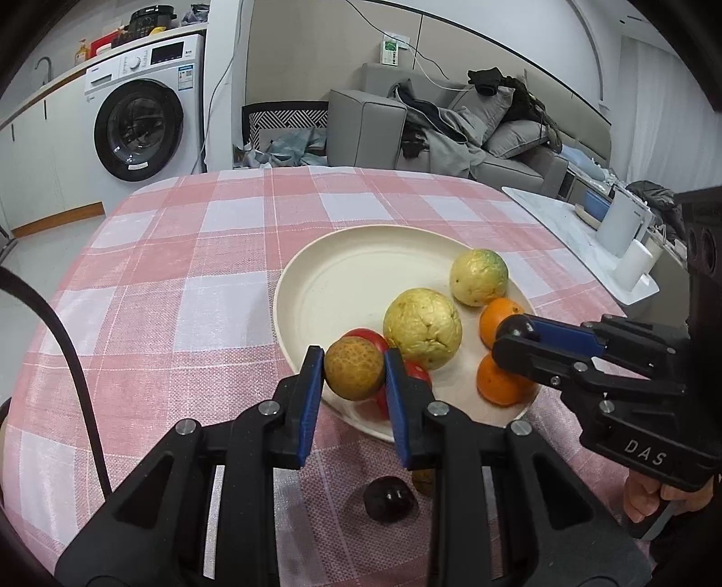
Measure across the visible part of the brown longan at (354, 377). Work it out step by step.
Actual span ~ 2.7 cm
Opposite edges: (354, 336), (354, 401)
Span in the image = 401 - 336 = 65 px
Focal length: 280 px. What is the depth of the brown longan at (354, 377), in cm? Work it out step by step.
Depth = focal length * actual span / span in the image = 280 * 2.7 / 65 = 11.6 cm
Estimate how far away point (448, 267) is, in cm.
24.9
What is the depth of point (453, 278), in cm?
20.9
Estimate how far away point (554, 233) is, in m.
0.628
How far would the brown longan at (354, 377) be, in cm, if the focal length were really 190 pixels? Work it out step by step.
Depth = focal length * actual span / span in the image = 190 * 2.7 / 65 = 7.9 cm
